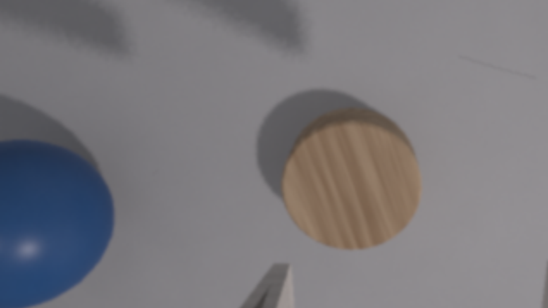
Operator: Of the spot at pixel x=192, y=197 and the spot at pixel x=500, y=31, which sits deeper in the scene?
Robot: The spot at pixel x=192, y=197
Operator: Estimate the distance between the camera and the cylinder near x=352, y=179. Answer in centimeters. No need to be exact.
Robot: ~19 cm
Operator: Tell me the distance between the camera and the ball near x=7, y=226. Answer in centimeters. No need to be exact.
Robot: ~18 cm
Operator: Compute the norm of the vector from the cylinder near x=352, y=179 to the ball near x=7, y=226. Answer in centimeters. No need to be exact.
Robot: ~12 cm
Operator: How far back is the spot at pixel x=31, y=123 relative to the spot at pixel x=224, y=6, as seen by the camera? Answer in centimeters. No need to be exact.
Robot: ~3 cm
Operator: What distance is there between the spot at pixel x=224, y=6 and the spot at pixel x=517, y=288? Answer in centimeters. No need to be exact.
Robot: ~19 cm
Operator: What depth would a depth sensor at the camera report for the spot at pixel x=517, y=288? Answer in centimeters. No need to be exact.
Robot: ~22 cm
